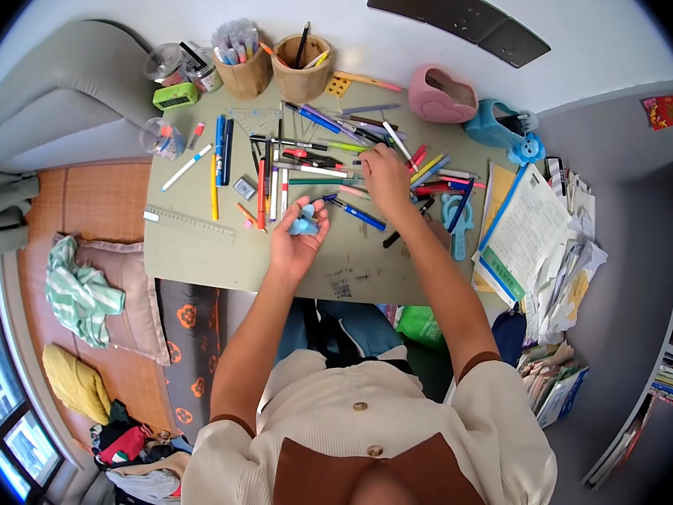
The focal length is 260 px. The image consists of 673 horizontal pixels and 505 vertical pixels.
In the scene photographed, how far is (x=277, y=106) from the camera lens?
416 mm

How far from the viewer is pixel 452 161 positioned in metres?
0.472

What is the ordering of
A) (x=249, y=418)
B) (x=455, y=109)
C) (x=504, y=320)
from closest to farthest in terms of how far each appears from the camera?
1. (x=249, y=418)
2. (x=455, y=109)
3. (x=504, y=320)

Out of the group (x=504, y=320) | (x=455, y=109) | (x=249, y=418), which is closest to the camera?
(x=249, y=418)

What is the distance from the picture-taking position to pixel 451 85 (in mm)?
377

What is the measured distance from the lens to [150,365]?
2.347 ft

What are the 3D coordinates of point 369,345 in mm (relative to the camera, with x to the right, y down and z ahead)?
(58, 162, 428)

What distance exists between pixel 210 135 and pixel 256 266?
10.32 inches

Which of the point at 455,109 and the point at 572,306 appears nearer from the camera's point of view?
the point at 455,109

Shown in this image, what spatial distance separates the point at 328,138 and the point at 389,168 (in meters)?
0.142

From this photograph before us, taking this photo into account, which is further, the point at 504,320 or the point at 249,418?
the point at 504,320

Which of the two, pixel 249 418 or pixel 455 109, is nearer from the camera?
pixel 249 418

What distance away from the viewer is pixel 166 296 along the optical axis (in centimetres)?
70.2

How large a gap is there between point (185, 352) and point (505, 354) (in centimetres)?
99.0

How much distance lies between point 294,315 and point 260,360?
29.2 cm

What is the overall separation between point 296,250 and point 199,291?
1.850ft

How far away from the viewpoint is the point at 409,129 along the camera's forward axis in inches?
17.97

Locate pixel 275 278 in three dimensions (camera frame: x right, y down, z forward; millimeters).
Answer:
(-91, 38, 375)

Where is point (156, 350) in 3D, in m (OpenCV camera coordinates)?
(-0.613, 0.332, 0.678)

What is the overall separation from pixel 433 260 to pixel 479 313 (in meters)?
0.103

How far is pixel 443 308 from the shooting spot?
339 millimetres

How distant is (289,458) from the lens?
15.9cm

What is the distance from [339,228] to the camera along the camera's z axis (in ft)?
1.529
